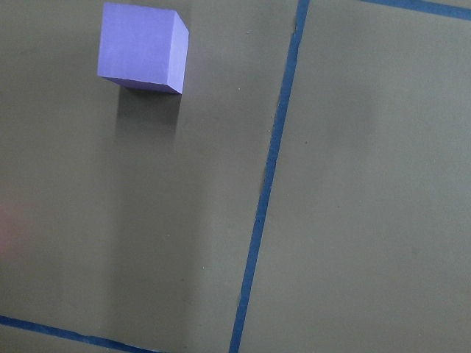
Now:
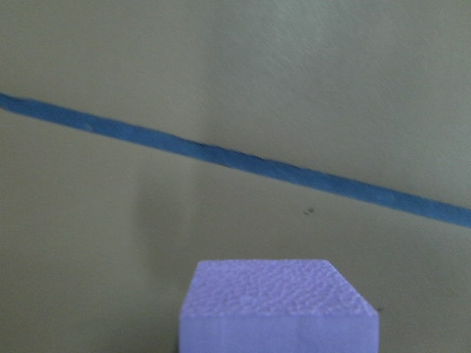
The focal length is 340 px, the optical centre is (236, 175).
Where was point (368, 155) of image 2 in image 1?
out of view
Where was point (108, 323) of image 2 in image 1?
[40, 52]
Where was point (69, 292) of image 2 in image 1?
[18, 37]
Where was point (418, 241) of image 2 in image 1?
out of view
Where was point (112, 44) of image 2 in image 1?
out of view
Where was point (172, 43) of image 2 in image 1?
out of view
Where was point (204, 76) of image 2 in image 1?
out of view
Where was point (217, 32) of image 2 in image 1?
out of view
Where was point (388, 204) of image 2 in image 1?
out of view
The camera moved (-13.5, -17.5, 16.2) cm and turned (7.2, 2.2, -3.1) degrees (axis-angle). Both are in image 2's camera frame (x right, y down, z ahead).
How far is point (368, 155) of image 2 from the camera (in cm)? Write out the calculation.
Match in image 1: out of view, so can't triangulate
Depth ≈ 19.0 cm
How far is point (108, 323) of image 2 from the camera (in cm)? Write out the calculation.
Match in image 1: (40, 52)
Lens distortion: small
Corrected for the turn = (40, 52) rotated by (-7.2, -2.2, 3.1) degrees = (36, 86)
Disparity in y = 86 - 323 = -237 px
Pixels from centre = 86 - 175 = -89 px
Depth = (focal length × move down - pixels from centre × move ahead) / disparity = (340 × (-17.5) - (-89) × 16.2) / (-237) = (-5950 - (-1441.8)) / (-237) = -4508.2 / (-237) = 19.0 cm
